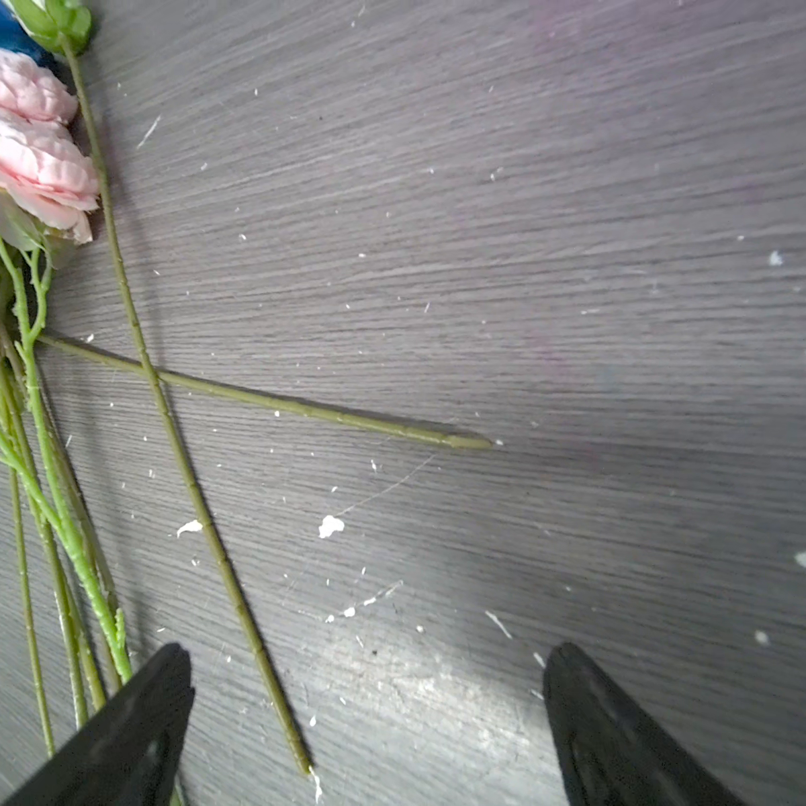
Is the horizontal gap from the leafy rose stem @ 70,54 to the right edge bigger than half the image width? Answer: Yes.
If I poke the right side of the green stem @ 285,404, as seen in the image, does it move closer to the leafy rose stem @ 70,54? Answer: Yes.
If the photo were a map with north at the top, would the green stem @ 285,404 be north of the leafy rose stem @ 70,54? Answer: No.
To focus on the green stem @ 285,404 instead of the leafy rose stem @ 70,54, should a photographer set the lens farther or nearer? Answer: Nearer.
